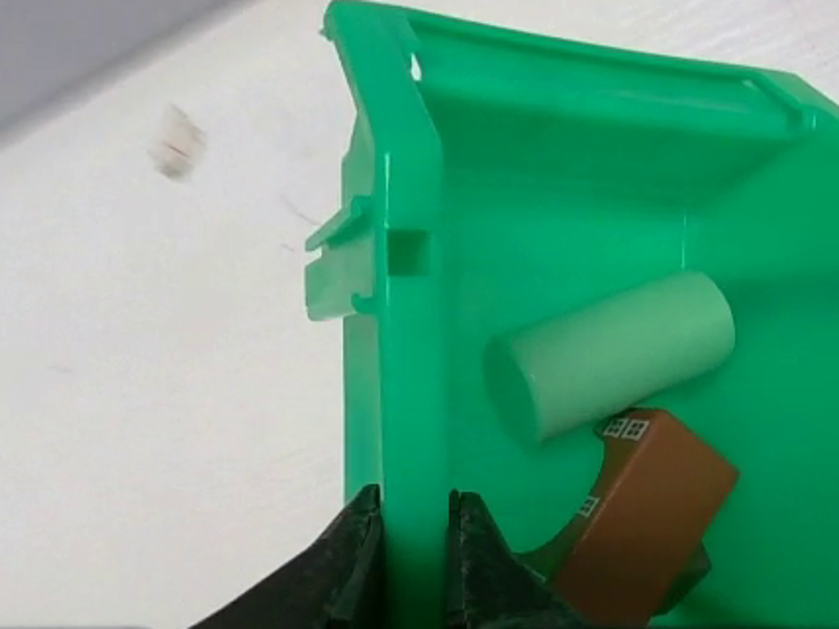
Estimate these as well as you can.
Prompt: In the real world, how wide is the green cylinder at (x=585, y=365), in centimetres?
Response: 2.7 cm

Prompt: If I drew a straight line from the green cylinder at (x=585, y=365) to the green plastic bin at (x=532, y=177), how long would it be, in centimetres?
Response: 5.1 cm

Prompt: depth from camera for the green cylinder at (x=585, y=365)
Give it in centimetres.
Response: 18.9 cm

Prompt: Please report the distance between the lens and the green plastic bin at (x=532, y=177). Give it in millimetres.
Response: 198 mm

